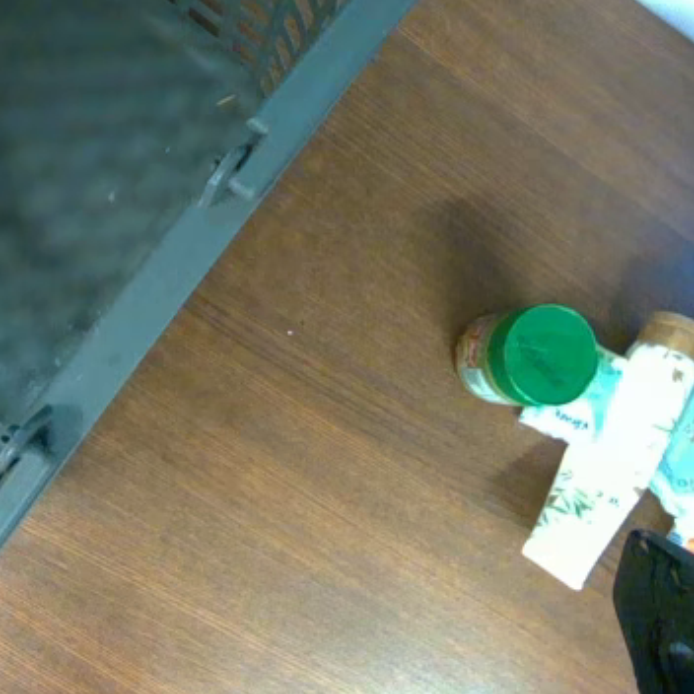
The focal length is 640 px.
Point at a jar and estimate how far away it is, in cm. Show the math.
Location: (525, 355)
Edge pixels: (456, 354), (598, 354)
Size in pixels = 598 - 456 = 142 px
Physical size ≈ 9.5 cm
Distance from the camera = focal length * physical size / size in pixels = 640 * 9.5 / 142 = 42.8 cm
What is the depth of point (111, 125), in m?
0.425
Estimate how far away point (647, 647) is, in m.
0.087
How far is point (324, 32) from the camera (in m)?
0.193
